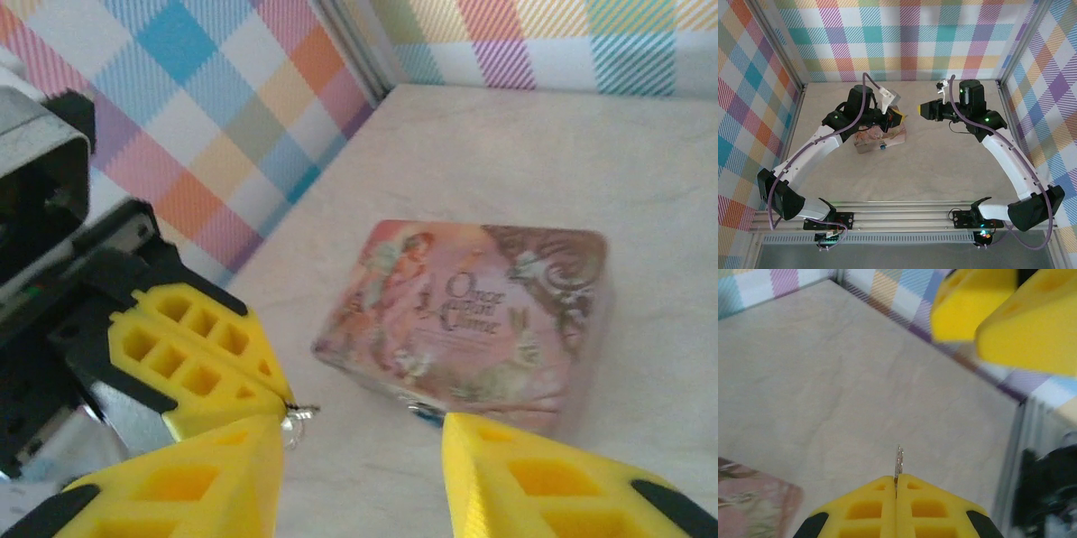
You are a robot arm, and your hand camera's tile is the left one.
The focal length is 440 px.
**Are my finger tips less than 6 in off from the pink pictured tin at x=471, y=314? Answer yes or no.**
no

